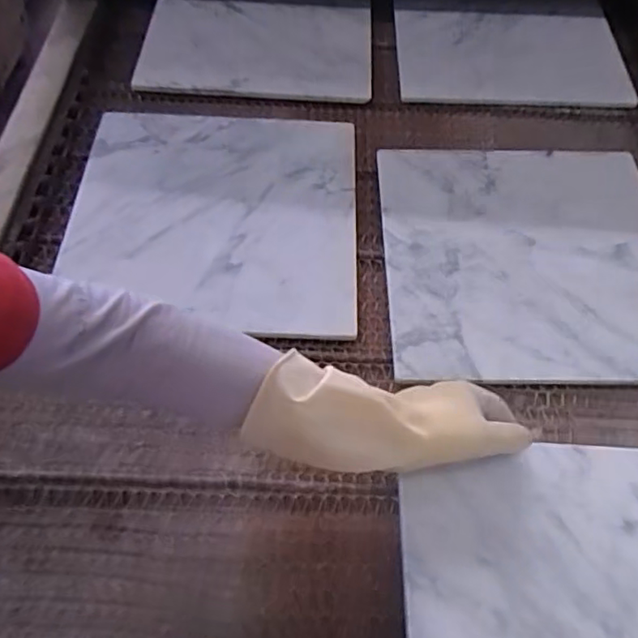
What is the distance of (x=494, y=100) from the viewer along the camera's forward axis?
30.41 inches

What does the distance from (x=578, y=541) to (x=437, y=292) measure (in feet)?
0.84

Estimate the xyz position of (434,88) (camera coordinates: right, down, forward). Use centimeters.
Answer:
(14.9, -29.8, 78.0)

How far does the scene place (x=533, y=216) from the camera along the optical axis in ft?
2.18

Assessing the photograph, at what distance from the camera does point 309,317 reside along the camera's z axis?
1.929ft

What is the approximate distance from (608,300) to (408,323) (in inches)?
8.17

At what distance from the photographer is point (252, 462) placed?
1.717ft

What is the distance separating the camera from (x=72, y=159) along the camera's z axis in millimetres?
699

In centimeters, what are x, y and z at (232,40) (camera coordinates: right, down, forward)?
(-11.6, -37.4, 81.1)

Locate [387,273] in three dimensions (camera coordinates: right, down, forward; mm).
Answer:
(70, -46, 613)

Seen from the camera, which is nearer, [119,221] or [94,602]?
[94,602]

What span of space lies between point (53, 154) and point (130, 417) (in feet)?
1.13

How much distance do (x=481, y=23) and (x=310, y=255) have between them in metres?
0.48

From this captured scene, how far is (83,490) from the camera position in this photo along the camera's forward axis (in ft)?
1.66

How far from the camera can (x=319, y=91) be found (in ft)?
2.49

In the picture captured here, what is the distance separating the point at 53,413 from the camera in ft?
1.79

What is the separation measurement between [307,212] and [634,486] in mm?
405

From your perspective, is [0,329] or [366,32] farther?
[366,32]

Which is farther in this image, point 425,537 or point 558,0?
point 558,0

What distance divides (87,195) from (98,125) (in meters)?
0.12

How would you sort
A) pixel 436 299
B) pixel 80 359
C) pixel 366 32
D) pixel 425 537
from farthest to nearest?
pixel 366 32, pixel 436 299, pixel 425 537, pixel 80 359

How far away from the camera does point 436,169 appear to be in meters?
0.68

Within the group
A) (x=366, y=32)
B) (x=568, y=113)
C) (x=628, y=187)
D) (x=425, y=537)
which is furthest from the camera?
(x=366, y=32)
